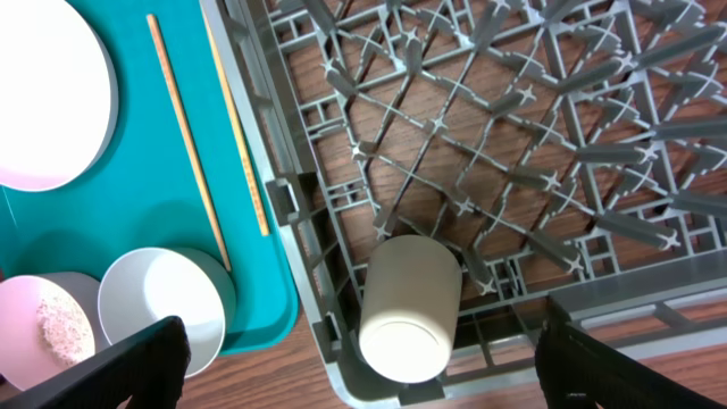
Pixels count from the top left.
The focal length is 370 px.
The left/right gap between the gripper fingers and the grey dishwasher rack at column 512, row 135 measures 4.7 inches to the right.
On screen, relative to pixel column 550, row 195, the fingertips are lower.
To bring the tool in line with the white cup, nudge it right.
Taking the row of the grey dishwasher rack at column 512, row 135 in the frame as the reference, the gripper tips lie below it.
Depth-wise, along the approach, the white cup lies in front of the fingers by 3.9 inches.
